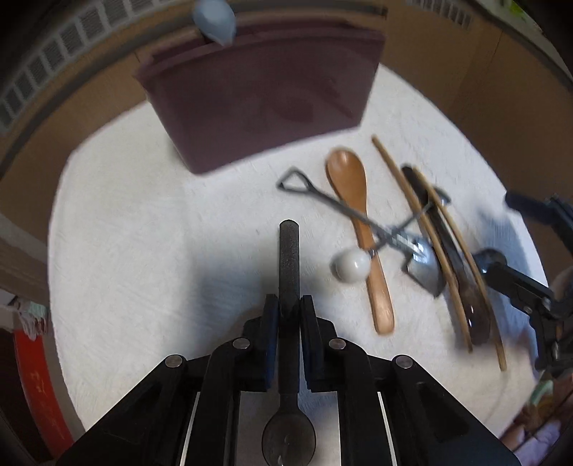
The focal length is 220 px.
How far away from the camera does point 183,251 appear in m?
0.147

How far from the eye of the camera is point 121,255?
14.6 centimetres

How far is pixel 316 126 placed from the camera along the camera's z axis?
17.4 centimetres

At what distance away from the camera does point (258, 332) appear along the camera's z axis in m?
0.089

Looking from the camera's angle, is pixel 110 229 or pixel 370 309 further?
pixel 110 229

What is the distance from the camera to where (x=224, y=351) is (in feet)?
0.235

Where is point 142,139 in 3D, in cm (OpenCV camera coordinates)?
(-17.3, -12.2, 20.1)

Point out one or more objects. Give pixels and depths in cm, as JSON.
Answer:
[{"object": "dark spoon", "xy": [288, 272], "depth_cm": 13.0}]

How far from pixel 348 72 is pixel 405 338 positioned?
19.8 centimetres

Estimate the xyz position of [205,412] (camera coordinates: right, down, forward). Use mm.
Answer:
(-22, 46, 43)

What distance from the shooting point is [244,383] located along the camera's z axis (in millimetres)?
64

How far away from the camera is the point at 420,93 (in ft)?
0.780

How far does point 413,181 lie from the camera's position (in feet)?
0.543

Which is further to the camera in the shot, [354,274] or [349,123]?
[349,123]

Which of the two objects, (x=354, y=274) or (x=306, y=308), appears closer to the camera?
(x=306, y=308)

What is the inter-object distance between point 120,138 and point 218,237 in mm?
229

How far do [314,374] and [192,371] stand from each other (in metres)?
0.043

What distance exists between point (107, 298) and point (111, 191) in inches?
4.47
